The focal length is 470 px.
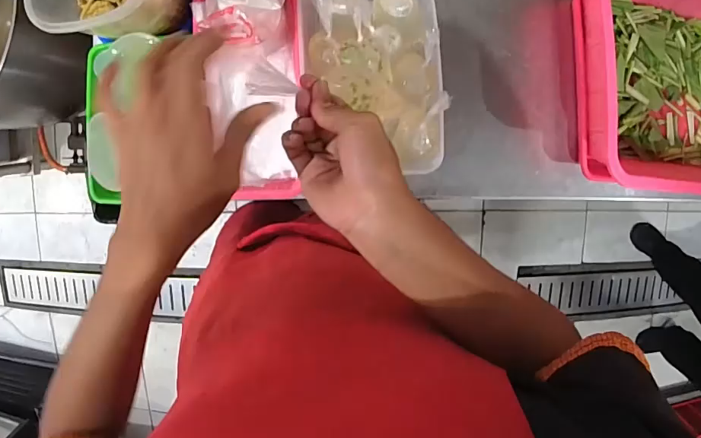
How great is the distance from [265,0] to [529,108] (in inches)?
15.17

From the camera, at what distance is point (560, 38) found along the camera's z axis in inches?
23.64

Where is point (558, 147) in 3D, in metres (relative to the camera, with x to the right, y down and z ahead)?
(0.306, -0.102, 0.630)

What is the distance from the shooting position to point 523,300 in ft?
1.161

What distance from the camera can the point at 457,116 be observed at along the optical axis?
2.008 ft

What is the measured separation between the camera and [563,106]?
61.7cm

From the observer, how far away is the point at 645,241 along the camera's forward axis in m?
1.571

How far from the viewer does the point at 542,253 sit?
1583 mm

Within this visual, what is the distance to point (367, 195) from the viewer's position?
32.1 cm

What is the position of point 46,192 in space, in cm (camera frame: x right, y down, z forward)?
(-116.2, -10.7, 152.6)

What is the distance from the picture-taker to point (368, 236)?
13.00 inches

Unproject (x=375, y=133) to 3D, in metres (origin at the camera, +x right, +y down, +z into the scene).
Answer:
(0.018, -0.062, 0.335)

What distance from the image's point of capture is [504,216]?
61.15 inches
